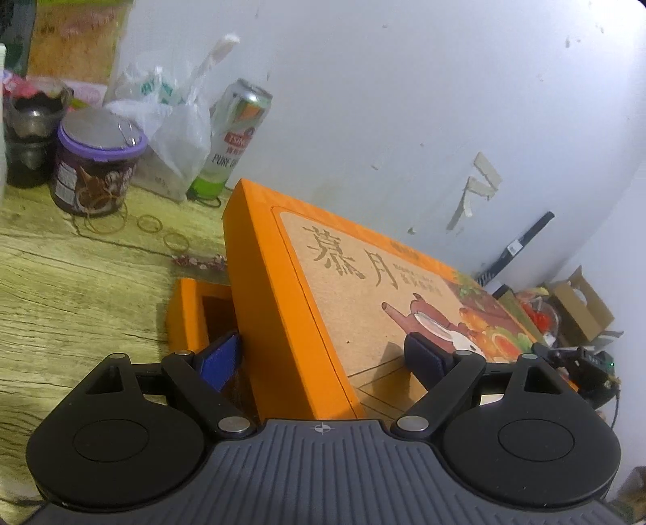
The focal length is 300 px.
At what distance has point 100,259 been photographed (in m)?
0.223

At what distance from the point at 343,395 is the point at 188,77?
0.387 m

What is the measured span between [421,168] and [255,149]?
0.340 m

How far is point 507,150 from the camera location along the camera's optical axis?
24.67 inches

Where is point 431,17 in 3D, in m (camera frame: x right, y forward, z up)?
(0.176, 0.346, 0.404)

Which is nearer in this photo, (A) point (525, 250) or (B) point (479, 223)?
(B) point (479, 223)

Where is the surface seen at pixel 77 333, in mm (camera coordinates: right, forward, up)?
(-182, 166, -50)

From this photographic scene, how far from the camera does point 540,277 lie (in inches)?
54.21

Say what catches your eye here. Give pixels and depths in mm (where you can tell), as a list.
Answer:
- purple-lidded tub (96, 161): 206 mm
- table (60, 290)
- orange tray (190, 315): 186 mm
- plastic bag (169, 133): 276 mm
- green can (234, 137): 348 mm
- orange lid (282, 323): 121 mm

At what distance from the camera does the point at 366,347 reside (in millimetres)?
140

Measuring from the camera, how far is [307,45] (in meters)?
0.341

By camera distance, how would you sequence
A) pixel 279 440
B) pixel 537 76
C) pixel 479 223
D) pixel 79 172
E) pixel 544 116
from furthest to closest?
pixel 479 223 → pixel 544 116 → pixel 537 76 → pixel 79 172 → pixel 279 440

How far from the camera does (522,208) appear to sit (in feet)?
2.770

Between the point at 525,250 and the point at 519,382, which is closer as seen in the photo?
the point at 519,382

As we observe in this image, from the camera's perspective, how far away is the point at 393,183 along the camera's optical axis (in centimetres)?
58.8

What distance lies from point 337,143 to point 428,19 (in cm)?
27.6

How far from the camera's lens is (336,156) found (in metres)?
0.498

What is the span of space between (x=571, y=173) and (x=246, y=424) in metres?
1.288
